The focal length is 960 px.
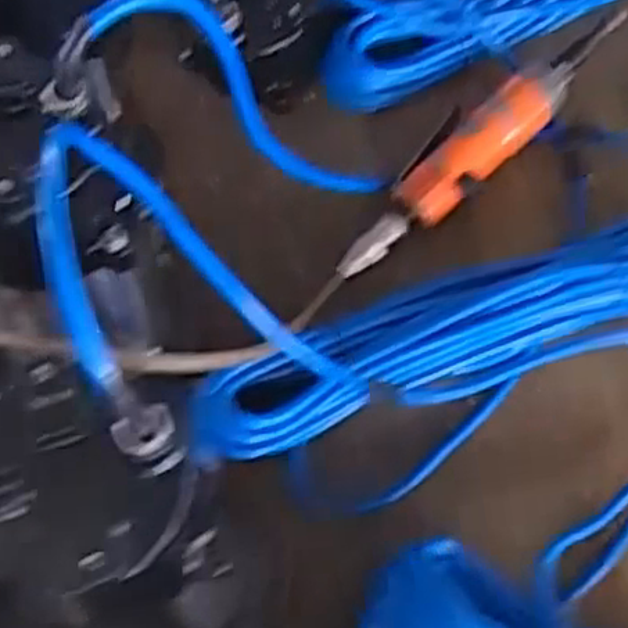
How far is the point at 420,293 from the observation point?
593mm

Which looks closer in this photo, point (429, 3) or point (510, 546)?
point (510, 546)

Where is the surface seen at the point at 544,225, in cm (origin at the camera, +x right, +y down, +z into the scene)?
(16.3, -6.3, 69.0)

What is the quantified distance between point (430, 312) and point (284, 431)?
117 mm

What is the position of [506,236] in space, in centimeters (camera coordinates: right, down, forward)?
(13.7, -5.5, 69.2)

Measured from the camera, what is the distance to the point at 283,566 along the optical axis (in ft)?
1.820

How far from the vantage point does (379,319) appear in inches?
22.99

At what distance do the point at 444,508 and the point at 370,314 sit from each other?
125 millimetres

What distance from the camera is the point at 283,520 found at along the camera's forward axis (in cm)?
56.9

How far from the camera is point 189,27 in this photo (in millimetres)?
675

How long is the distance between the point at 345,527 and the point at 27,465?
272mm

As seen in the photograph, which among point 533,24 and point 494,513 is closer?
point 494,513

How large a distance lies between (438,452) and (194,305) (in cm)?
18.9

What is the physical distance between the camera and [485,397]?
585mm

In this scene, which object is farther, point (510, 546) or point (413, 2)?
point (413, 2)

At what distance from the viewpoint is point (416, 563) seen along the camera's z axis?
0.518 m

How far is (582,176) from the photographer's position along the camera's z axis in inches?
26.98

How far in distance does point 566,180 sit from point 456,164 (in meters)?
0.098

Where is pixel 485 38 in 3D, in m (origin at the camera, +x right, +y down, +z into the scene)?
(0.123, -0.199, 0.698)

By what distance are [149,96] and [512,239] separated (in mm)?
290

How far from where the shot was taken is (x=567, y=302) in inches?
23.28
